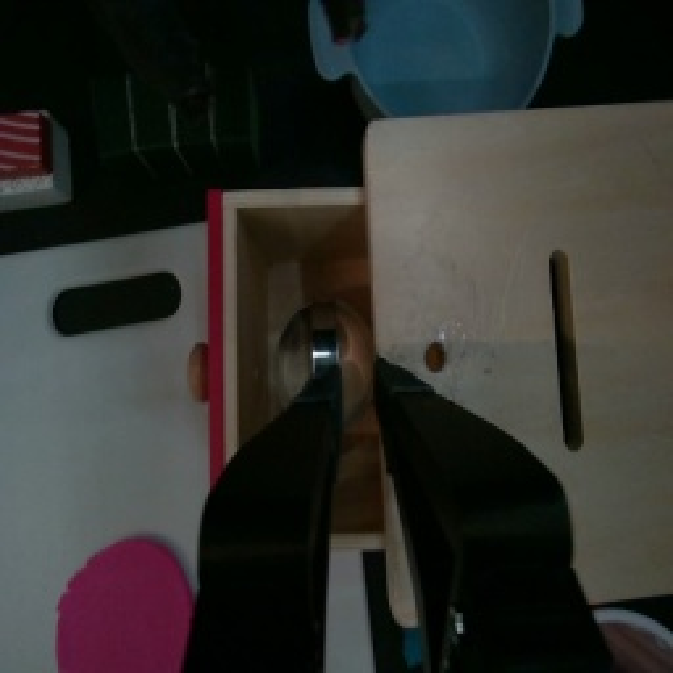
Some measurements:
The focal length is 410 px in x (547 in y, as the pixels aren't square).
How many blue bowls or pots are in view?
One
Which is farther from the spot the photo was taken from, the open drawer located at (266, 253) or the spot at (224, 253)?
The open drawer located at (266, 253).
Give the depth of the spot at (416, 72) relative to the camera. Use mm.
278 mm.
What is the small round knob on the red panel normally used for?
Pulling the drawer open
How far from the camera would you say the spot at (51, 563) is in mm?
245 mm.
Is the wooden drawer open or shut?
The wooden drawer is open.
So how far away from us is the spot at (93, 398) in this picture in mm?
254 mm.
